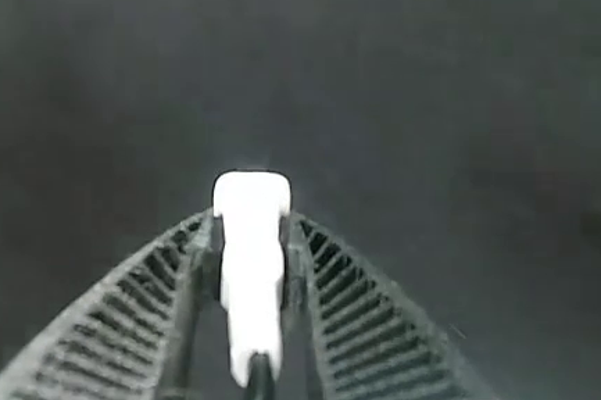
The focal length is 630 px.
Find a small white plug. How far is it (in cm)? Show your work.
Position in the image: (251, 272)
Opposite edges: (221, 279), (283, 279)
Apparent span = 283 - 221 = 62 px
Real span ~ 1.2 cm
Depth = focal length * real span / apparent span = 630 * 1.2 / 62 = 12.2 cm
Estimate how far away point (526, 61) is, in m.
0.226
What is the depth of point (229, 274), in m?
0.119
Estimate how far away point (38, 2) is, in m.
0.249
